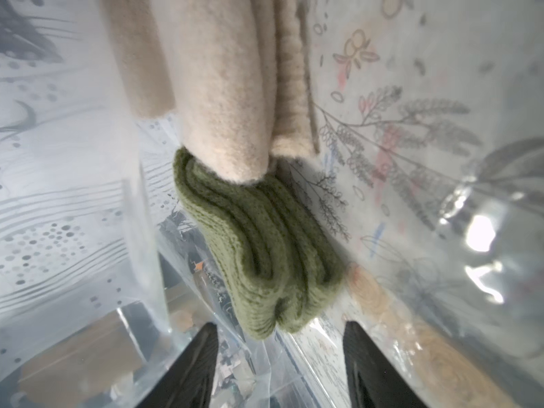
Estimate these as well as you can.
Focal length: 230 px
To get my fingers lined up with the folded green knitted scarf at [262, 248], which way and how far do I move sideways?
left by 0.4 in

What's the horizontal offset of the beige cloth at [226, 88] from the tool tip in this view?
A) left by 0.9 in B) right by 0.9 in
A) left by 0.9 in

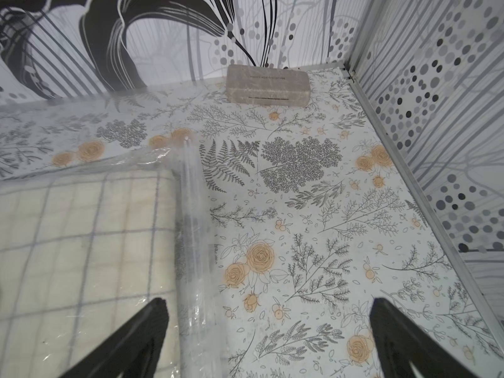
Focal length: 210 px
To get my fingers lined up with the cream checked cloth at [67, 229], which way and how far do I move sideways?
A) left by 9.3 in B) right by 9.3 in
A) left by 9.3 in

